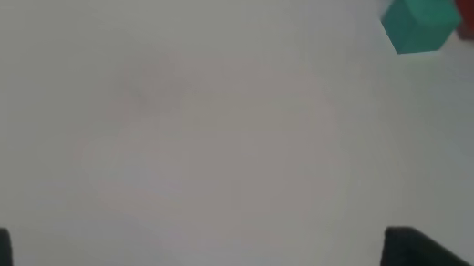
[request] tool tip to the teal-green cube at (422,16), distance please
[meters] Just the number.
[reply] 0.396
